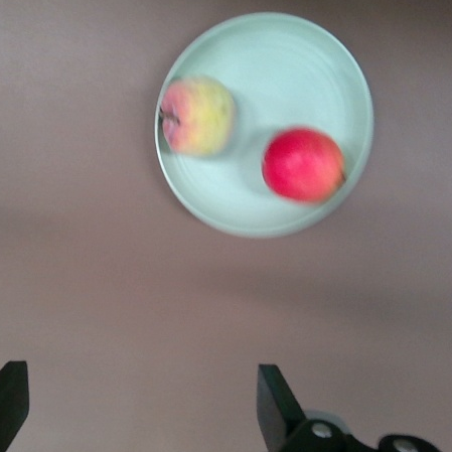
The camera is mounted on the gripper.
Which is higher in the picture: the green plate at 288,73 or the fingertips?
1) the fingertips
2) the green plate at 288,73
2
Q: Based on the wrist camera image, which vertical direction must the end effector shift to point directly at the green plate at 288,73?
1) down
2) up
2
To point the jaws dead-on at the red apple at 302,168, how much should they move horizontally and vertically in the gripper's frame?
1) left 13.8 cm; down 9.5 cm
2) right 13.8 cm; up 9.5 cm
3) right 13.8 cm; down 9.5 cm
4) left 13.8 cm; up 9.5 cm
2
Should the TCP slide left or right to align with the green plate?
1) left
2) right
2
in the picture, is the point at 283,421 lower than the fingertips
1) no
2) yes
2
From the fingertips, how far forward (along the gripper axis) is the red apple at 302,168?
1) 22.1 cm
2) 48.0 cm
1
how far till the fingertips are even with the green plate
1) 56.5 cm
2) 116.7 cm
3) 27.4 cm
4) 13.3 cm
3
